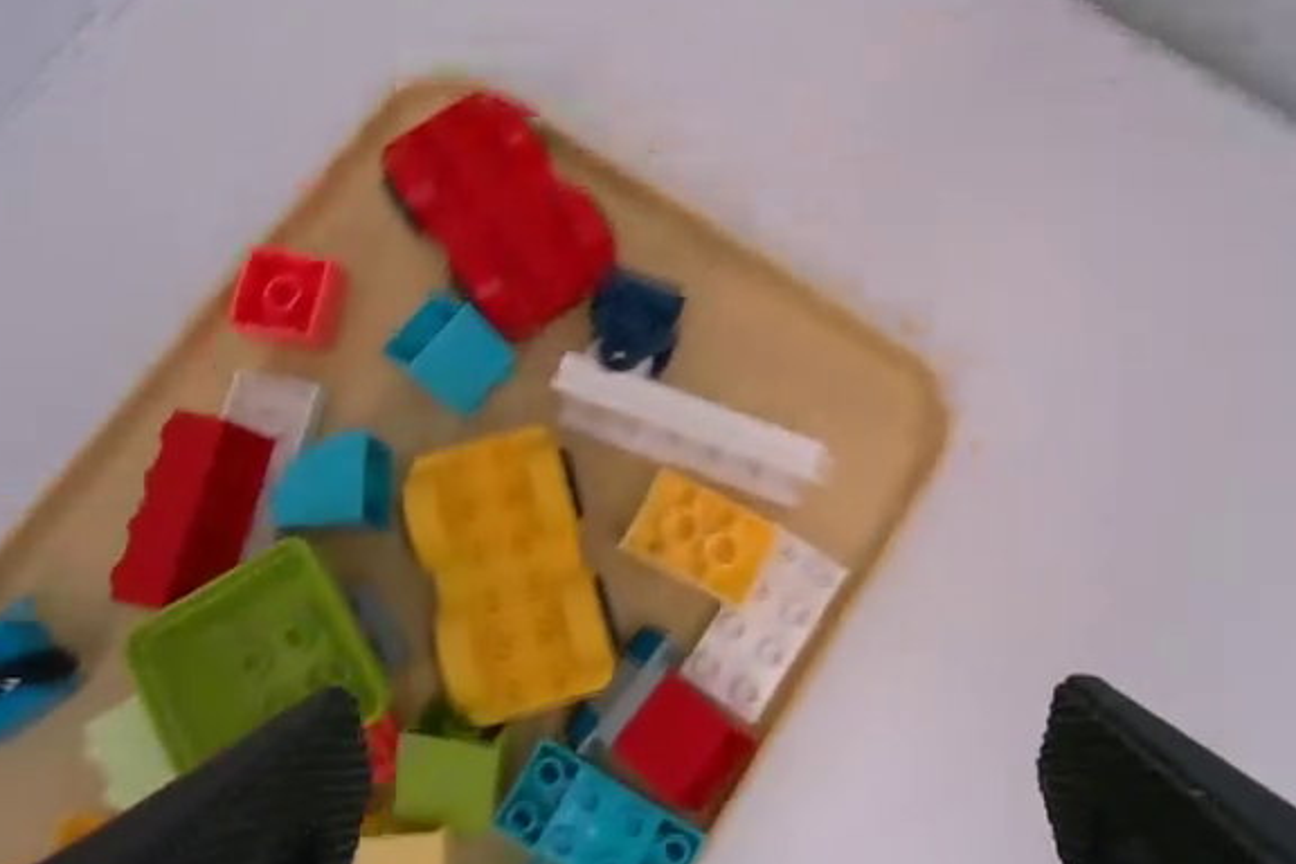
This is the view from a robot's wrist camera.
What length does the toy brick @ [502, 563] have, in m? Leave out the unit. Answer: 0.098
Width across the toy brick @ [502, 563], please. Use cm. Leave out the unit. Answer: 5.3
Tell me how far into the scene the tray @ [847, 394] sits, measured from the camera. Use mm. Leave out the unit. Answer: 352
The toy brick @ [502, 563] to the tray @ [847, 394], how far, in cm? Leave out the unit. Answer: 14.8
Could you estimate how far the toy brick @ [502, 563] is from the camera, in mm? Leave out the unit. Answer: 310
